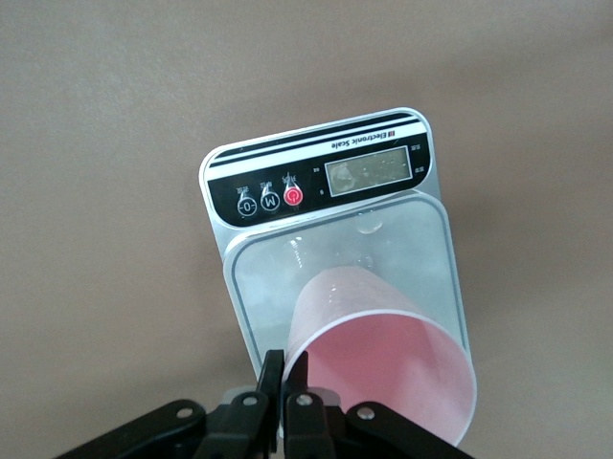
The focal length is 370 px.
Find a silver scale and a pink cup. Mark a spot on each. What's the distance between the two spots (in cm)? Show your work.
Silver scale: at (311, 200), depth ≈ 20.6 cm
Pink cup: at (375, 349), depth ≈ 22.2 cm
Difference in the image plane ≈ 9.6 cm
Depth difference = 22.2 - 20.6 = 1.6 cm
Straight-line distance = sqrt(difference in the image plane^2 + depth difference^2) = sqrt(9.6^2 + 1.6^2) = 9.7 cm
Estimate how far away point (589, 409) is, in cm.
32.9
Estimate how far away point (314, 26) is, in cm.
22.9
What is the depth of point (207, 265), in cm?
25.4
